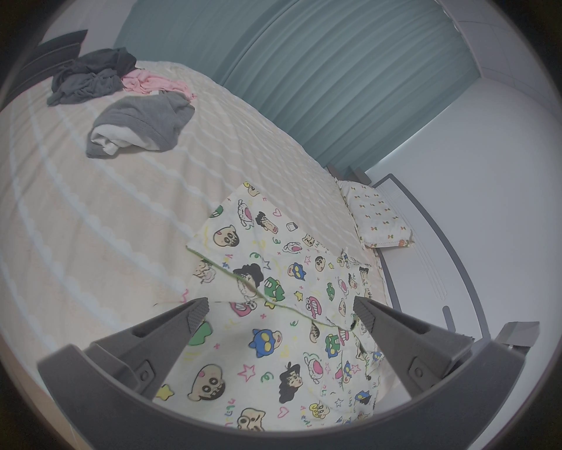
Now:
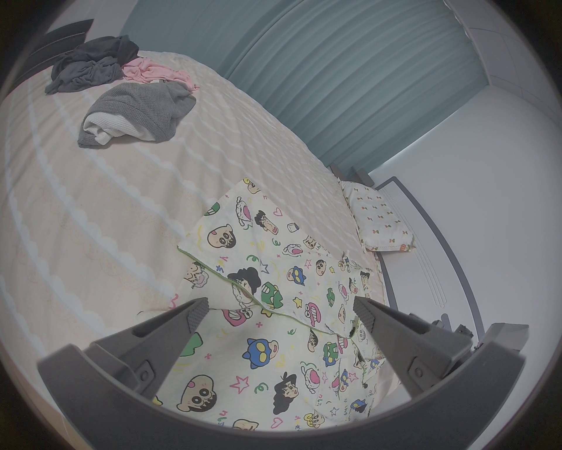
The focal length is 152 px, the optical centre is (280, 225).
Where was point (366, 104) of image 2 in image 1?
[360, 103]
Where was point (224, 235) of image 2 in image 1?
[228, 234]
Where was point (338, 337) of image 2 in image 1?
[339, 329]
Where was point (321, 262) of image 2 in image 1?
[320, 258]
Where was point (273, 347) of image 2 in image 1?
[277, 337]
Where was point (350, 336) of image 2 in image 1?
[352, 328]
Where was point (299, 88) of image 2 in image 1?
[293, 91]
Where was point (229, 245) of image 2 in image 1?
[233, 244]
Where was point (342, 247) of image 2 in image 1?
[340, 244]
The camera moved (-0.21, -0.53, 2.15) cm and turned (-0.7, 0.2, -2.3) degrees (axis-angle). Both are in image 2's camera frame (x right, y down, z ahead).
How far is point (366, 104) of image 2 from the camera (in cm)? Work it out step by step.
Same point in image 1: (360, 103)
Lens distortion: too large to triangulate
Depth ≈ 103.1 cm
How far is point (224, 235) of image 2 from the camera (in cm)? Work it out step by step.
Same point in image 1: (228, 234)
Lens distortion: small
With the camera's turn undone = (228, 234) rotated by (0.7, -0.2, 2.3) degrees = (227, 230)
Shift in y = 230 - 235 = -5 px, too small to triangulate
Depth ≈ 22.6 cm
